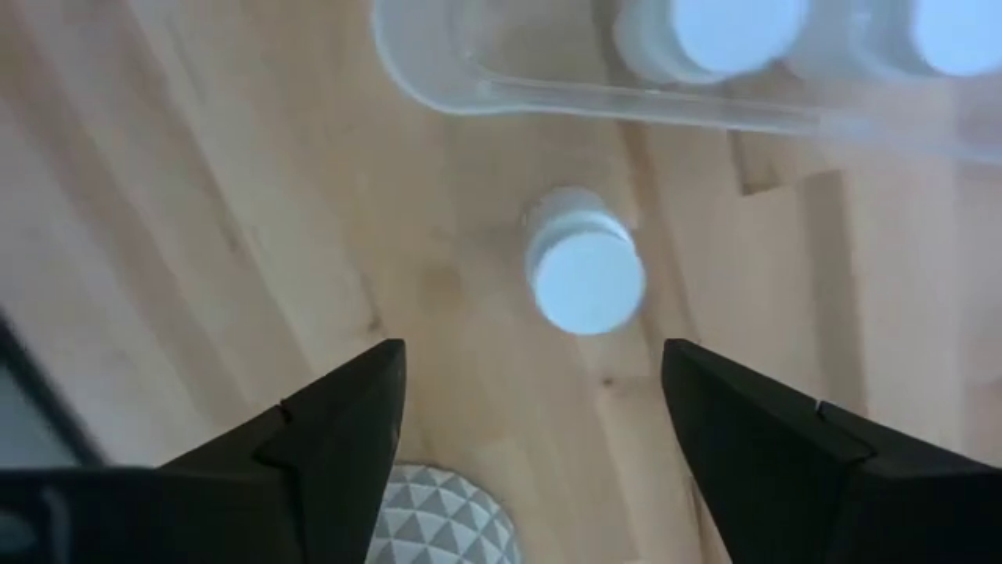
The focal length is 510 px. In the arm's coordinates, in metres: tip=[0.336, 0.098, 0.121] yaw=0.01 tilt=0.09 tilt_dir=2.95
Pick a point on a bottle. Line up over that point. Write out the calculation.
Bottle: at (587, 279)
Where the gripper would land: (546, 265)
Offset right in the image ≈ 0.014 m
Offset up in the image ≈ -0.005 m
Image right, in the arm's axes = (cos(yaw), sin(yaw)) = (cos(0.01), sin(0.01)) = (1.000, 0.010)
Image up, in the arm's axes = (-sin(yaw), cos(yaw)) = (-0.010, 1.000)
Move = offset right × image right + offset up × image up = 0.014 × (1.000, 0.010) + (-0.005) × (-0.010, 1.000) = (0.014, -0.005) m
New position = tip + move = (0.336, 0.098) + (0.014, -0.005) = (0.350, 0.093) m
Length of the move = √(0.014² + (-0.005)²) = 0.015 m
Lined up already (within 0.02 m)? 0.015 < 0.02, so yes
